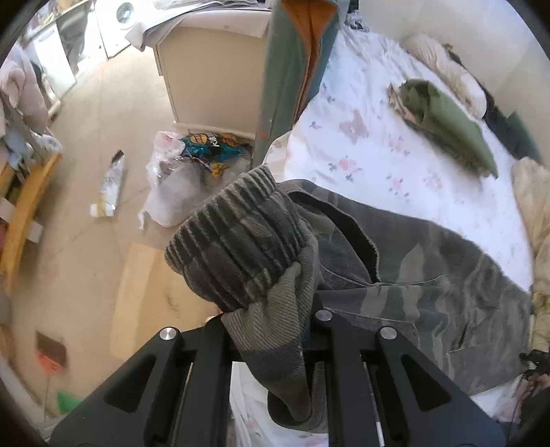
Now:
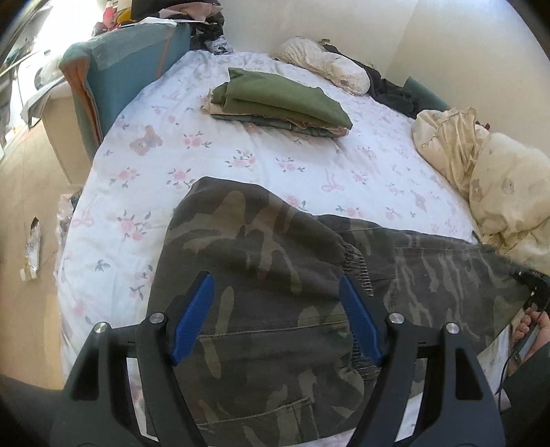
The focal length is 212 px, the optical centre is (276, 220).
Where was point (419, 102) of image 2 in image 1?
[520, 141]
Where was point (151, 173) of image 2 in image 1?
[371, 172]
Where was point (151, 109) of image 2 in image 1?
[350, 87]
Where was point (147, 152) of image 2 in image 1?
[358, 142]
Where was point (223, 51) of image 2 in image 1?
[359, 27]
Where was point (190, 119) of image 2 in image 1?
[388, 116]
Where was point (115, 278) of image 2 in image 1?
hidden
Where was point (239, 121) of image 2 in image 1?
[424, 135]
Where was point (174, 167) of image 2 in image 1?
[389, 172]
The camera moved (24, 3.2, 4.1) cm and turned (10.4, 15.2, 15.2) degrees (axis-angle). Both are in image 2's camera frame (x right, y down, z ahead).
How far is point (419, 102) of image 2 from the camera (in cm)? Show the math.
Same point in image 1: (520, 141)
Lens distortion: too large to triangulate
Depth ≈ 88.5 cm
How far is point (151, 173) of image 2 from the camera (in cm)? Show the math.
Same point in image 1: (371, 172)
Lens distortion: too large to triangulate
Depth ≈ 28.2 cm
